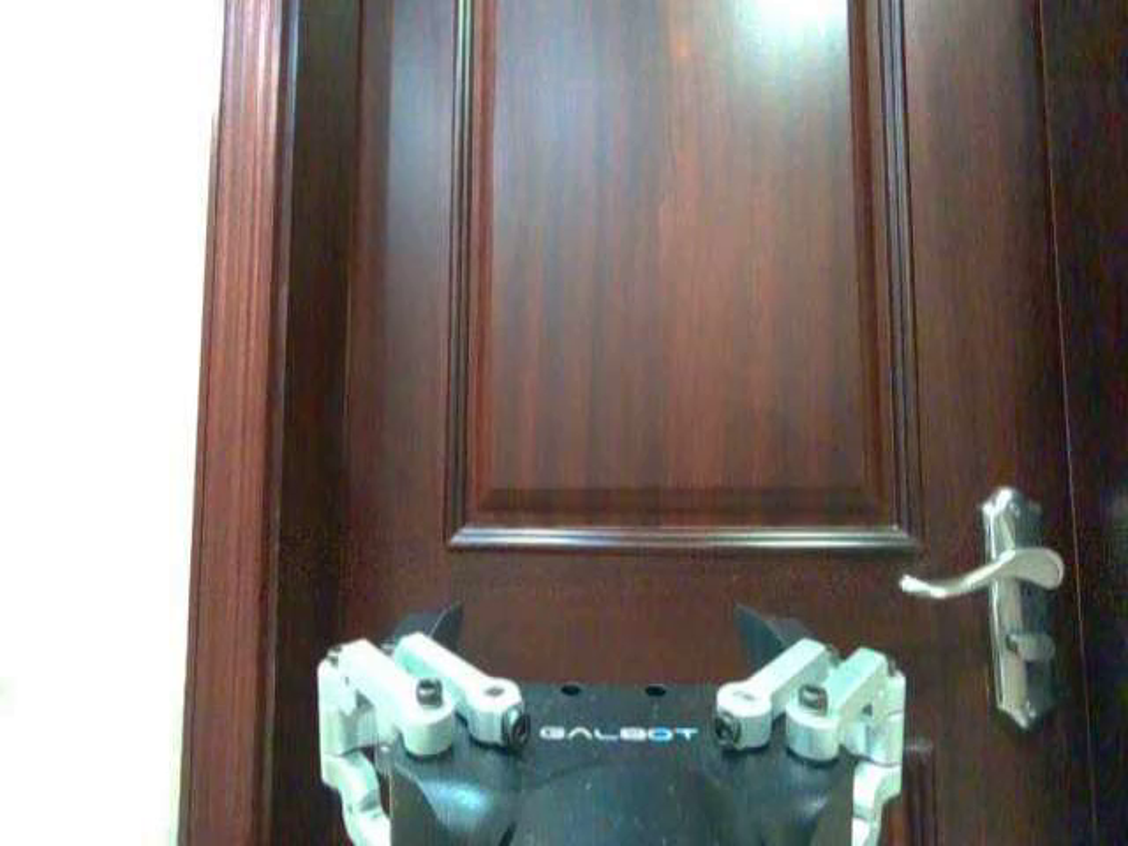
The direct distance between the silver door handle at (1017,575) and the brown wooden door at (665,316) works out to 33.3 centimeters.
